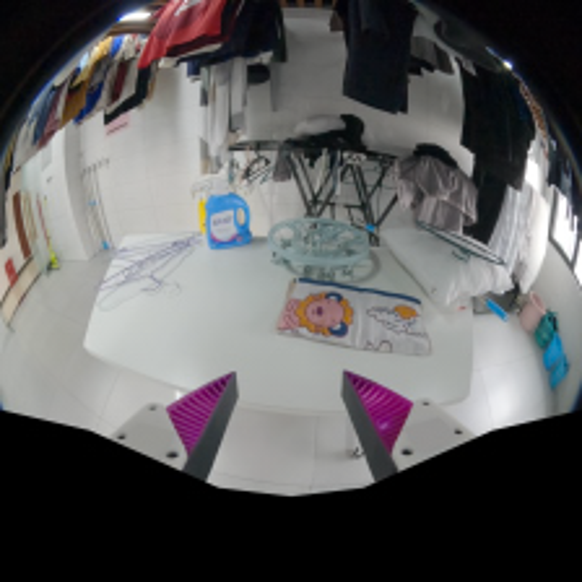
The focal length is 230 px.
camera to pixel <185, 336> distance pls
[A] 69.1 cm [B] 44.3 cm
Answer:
[B]
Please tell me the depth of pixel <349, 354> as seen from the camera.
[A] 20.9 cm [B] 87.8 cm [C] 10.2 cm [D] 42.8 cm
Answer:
[D]
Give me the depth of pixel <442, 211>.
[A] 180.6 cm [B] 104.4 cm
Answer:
[B]
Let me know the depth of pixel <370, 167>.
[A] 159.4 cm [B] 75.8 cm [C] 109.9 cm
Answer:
[C]
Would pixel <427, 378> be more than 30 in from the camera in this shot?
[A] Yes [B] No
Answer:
[B]
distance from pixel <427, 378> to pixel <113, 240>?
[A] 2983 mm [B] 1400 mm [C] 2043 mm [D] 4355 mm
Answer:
[A]
